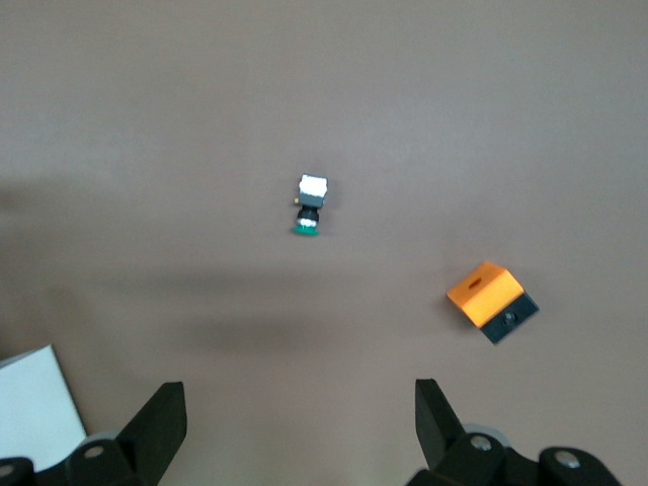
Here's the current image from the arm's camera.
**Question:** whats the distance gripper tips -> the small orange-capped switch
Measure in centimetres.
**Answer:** approximately 37.4 centimetres

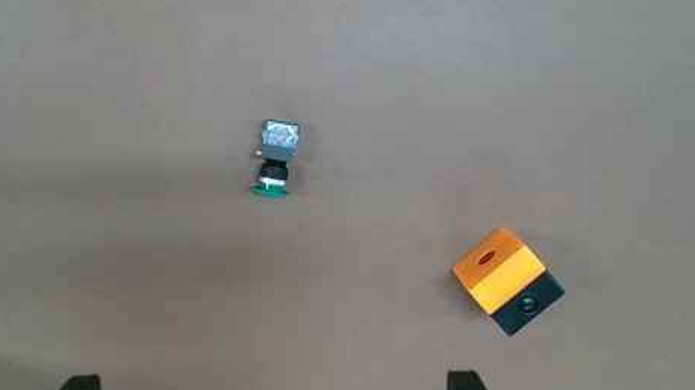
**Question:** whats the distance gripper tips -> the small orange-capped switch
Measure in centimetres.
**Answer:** approximately 44.9 centimetres

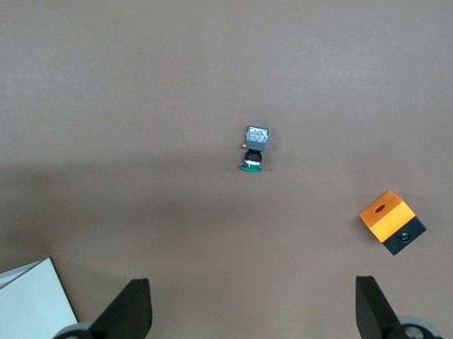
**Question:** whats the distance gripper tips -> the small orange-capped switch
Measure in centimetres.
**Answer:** approximately 44.8 centimetres

